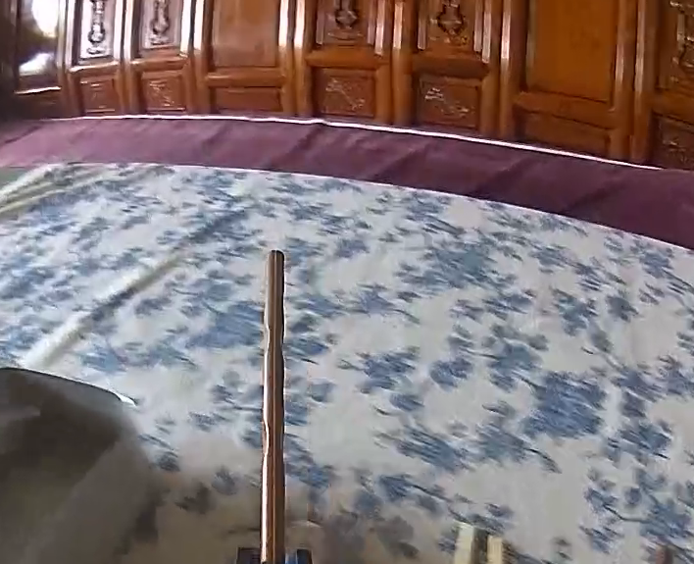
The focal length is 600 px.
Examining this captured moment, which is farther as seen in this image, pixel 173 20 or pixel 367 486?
pixel 173 20

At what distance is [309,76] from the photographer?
129.9cm

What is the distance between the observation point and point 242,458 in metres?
0.317

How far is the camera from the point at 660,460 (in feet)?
1.024

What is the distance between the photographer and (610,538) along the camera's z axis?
267mm

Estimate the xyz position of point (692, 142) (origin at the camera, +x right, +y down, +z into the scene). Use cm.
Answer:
(67.5, -30.8, 103.2)

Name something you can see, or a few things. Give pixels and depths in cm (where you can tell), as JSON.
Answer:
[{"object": "brown chopstick", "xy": [272, 397]}, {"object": "tray", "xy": [2, 506], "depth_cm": 28.1}]

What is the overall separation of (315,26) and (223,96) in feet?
0.939

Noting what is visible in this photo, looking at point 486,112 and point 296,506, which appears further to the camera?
point 486,112

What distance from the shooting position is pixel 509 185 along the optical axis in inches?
37.17

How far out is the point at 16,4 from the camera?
1.536m

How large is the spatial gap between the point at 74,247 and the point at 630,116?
3.330 ft

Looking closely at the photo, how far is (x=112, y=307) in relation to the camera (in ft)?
1.481

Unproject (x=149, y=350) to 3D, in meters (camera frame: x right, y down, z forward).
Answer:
(-0.136, 0.045, 0.402)

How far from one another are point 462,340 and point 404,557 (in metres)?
0.179

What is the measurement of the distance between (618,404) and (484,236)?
0.227 metres

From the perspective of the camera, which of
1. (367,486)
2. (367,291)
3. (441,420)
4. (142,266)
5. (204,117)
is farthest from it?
(204,117)

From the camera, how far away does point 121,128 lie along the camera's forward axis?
4.394ft
